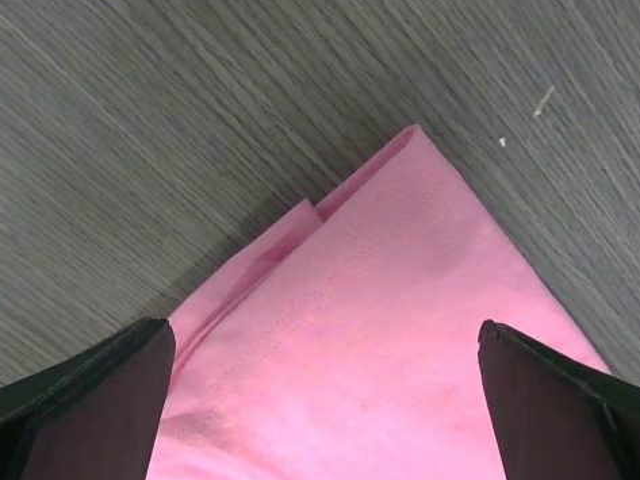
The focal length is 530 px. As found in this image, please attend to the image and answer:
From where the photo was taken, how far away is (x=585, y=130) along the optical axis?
176 mm

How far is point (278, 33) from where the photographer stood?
0.158 metres

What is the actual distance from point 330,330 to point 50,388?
0.106 m

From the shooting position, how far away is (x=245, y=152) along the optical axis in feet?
0.551

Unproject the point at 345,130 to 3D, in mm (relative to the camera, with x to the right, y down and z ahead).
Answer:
(8, -34, 169)

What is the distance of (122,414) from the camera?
113mm

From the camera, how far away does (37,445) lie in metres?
0.080

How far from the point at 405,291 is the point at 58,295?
0.117 meters

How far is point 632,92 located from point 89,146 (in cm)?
17.4

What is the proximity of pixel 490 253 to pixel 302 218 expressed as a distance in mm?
63

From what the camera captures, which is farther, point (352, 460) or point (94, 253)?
point (352, 460)

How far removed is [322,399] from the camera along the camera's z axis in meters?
0.194

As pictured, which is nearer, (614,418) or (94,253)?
(614,418)

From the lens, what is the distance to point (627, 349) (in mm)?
206

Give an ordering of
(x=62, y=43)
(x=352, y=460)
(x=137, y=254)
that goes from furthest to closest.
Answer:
(x=352, y=460)
(x=137, y=254)
(x=62, y=43)

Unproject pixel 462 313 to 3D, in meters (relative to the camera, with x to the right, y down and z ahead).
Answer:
(0.052, 0.027, 0.190)

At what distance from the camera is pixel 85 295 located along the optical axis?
17.8 cm

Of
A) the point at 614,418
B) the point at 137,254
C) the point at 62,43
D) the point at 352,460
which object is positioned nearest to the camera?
the point at 614,418

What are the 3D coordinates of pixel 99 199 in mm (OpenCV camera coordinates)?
(-69, -13, 169)

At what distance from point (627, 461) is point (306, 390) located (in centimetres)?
13.0

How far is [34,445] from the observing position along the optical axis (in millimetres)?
80

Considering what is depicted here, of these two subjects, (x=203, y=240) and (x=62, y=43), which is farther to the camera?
(x=203, y=240)

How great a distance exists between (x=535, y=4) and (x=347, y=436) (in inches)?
6.36
